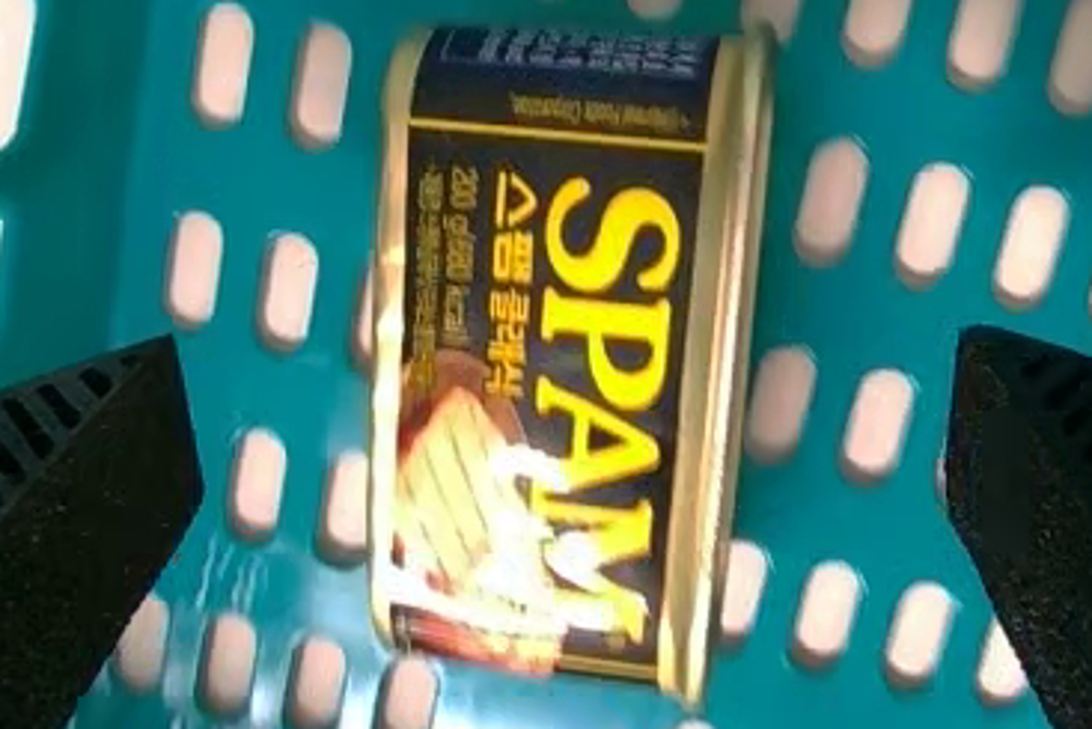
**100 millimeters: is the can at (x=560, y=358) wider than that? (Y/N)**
N.

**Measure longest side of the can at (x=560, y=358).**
Approx. 93 millimeters.

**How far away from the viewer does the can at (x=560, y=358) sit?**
Approx. 160 millimeters.

